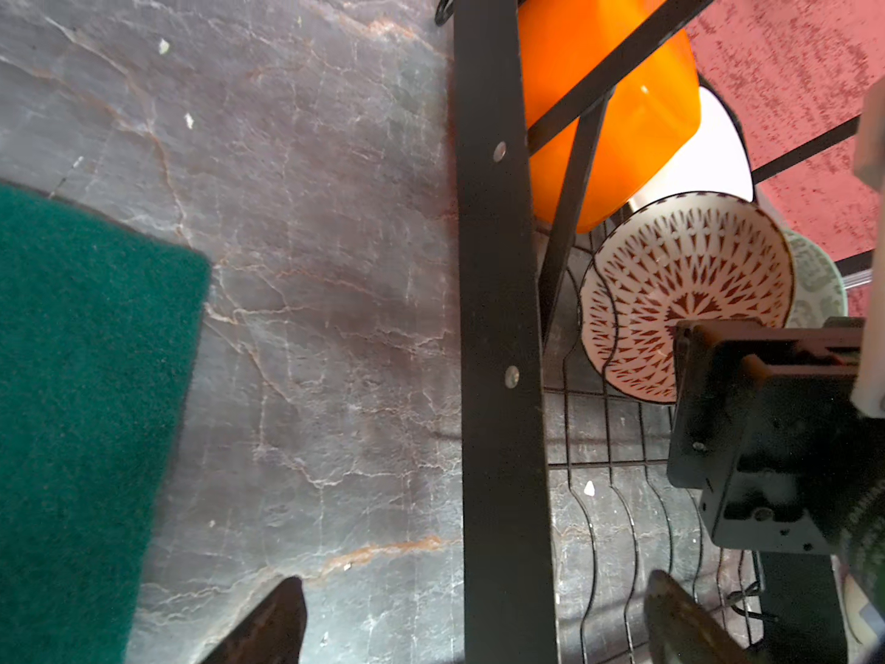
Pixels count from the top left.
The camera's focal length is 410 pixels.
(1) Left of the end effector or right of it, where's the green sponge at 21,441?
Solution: left
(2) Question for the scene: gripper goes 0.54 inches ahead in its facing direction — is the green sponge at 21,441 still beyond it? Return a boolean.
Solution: true
